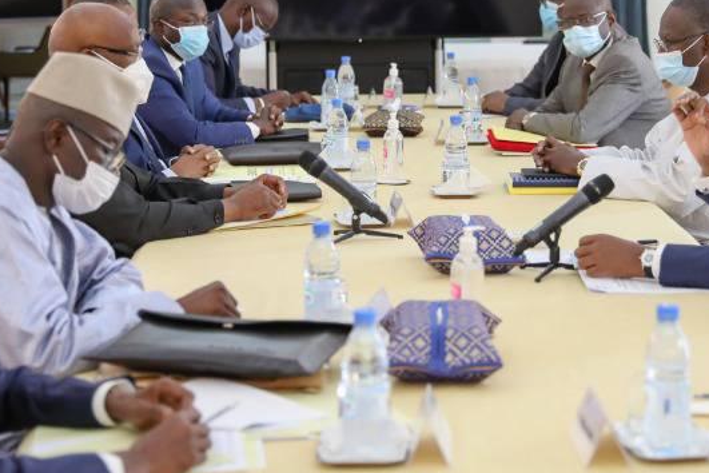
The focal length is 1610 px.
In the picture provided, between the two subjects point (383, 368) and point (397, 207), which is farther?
point (397, 207)

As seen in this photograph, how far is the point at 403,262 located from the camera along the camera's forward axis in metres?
3.74

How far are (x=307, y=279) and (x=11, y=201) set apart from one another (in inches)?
23.8

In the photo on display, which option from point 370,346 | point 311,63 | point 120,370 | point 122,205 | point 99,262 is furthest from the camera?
point 311,63

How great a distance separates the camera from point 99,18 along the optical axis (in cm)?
409

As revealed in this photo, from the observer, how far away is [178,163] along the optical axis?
5.15 m

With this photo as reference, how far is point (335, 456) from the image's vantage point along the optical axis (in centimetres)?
229

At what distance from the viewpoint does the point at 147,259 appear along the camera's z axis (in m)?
3.87

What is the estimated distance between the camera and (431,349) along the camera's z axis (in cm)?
268

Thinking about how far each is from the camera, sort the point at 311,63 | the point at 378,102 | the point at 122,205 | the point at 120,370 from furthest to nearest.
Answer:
the point at 311,63 → the point at 378,102 → the point at 122,205 → the point at 120,370

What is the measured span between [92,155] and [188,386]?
0.75m

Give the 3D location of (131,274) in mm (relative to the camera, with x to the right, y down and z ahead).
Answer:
(-462, 78, 3391)

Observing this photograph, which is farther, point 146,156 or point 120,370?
point 146,156

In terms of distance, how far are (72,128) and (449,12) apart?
650 cm

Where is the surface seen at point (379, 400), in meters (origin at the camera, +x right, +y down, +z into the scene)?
(0.04, 0.23, 2.33)

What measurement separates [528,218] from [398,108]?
238 centimetres

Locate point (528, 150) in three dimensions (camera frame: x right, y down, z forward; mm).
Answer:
(619, -307, 5736)

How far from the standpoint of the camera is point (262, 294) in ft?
11.3

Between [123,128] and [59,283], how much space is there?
40 centimetres

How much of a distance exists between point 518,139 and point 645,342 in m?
2.97

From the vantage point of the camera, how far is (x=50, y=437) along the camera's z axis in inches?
97.4

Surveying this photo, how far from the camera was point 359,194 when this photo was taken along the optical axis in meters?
3.91

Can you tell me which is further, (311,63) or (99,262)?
(311,63)
